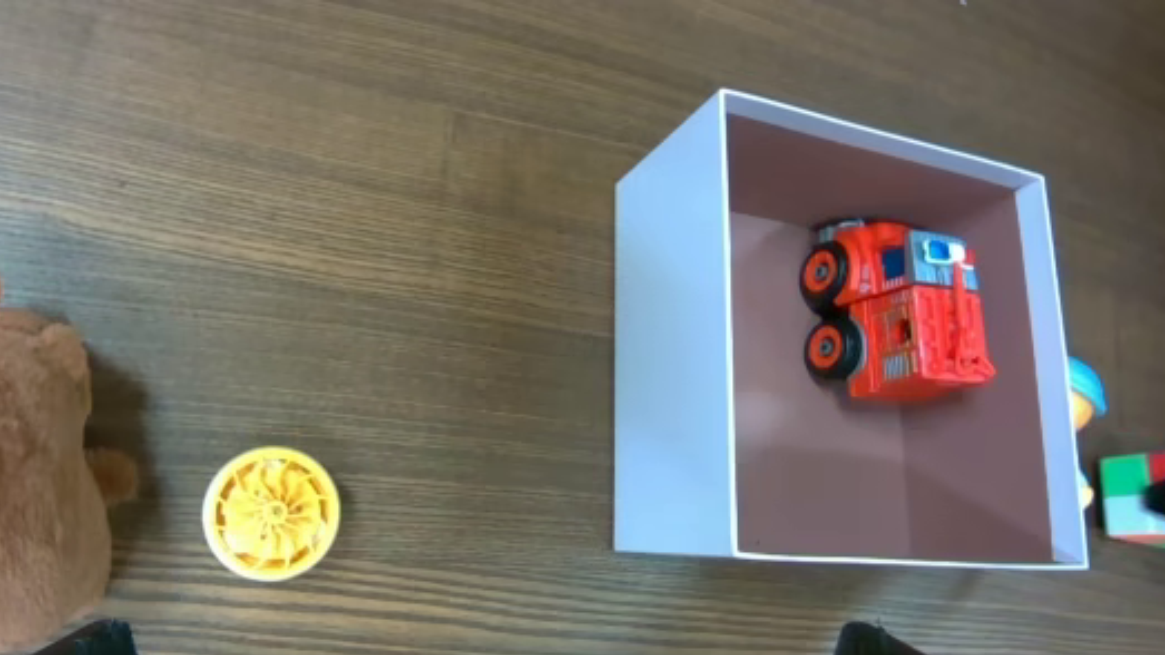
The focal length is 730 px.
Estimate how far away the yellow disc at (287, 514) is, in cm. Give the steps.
Actual span ~ 5.0 cm
Endpoints: (203, 514), (339, 514)
Span in pixels = 339 - 203 = 136 px
Distance = focal length * actual span / span in pixels = 730 * 5.0 / 136 = 26.8 cm
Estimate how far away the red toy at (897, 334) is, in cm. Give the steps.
Actual span ~ 9.4 cm
Endpoints: (890, 220), (902, 400)
Span in pixels = sqrt((902 - 890)**2 + (400 - 220)**2) = 180 px
Distance = focal length * actual span / span in pixels = 730 * 9.4 / 180 = 38.1 cm
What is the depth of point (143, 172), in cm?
30.7
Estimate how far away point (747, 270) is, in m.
0.398
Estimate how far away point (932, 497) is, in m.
0.388
